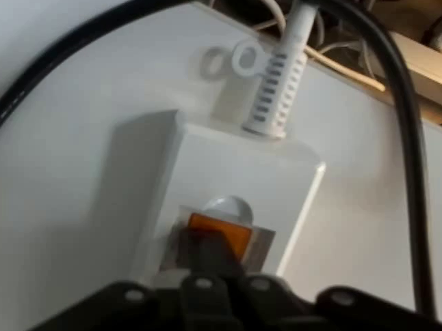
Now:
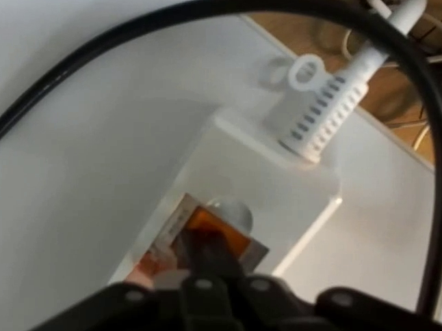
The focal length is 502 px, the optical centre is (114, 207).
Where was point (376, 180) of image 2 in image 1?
[352, 134]
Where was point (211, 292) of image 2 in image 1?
on the gripper
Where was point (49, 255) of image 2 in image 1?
[49, 294]
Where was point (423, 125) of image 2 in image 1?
hidden
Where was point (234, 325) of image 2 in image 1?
on the gripper
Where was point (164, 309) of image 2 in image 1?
on the gripper
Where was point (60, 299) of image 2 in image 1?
out of view
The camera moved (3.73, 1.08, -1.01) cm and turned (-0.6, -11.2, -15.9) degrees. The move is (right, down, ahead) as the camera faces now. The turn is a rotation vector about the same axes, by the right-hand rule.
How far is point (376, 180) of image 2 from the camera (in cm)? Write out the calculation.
In image 1: (352, 134)
Lens distortion: small
Without the rotation = (352, 134) rotated by (0.6, 11.2, 15.9) degrees = (499, 211)
Shift in x = 499 - 376 = 123 px
Pixels from centre = 499 - 114 = 385 px
Depth = (focal length · move right - pixels from centre · move ahead) / shift = (502 · 3.73 - 385 · (-1.01)) / 123 = (1872.46 - (-388.85)) / 123 = 2261.31 / 123 = 18.4 cm
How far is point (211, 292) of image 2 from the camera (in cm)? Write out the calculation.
In image 1: it moves with the camera, so can't triangulate
Estimated depth ≈ 12.3 cm
